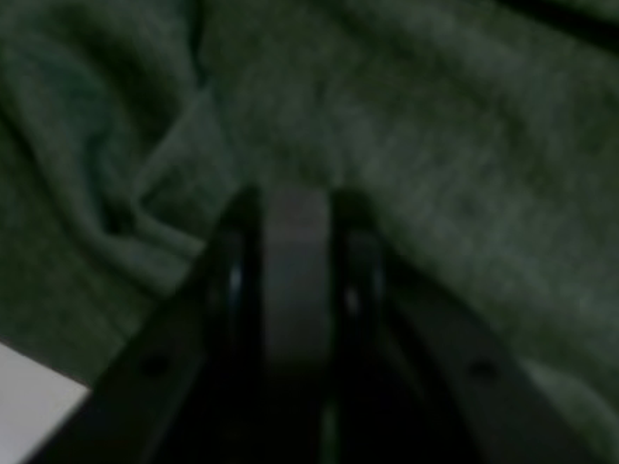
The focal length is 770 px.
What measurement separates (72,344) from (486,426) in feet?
0.376

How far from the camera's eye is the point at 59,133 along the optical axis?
0.153 m

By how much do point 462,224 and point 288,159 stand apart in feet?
0.120

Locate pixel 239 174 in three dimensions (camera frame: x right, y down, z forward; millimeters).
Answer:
(-14, -11, 155)

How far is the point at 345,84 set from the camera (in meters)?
0.153

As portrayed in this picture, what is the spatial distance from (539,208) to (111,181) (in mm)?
83

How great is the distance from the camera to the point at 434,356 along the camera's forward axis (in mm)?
81

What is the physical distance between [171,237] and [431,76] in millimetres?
58

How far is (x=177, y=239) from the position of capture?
0.149 metres

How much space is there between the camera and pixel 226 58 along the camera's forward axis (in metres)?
0.159

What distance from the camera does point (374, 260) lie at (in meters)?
0.097

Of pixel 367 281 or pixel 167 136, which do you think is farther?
pixel 167 136

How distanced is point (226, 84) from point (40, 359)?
7.2cm

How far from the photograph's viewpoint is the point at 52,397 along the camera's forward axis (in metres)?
0.175

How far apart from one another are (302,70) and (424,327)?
82 mm

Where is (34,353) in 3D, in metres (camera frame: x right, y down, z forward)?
(-0.060, 0.027, 0.166)

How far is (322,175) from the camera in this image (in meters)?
0.154

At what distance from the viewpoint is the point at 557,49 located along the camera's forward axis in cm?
14.4

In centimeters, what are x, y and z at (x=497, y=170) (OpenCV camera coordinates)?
(3.6, -1.1, 14.8)
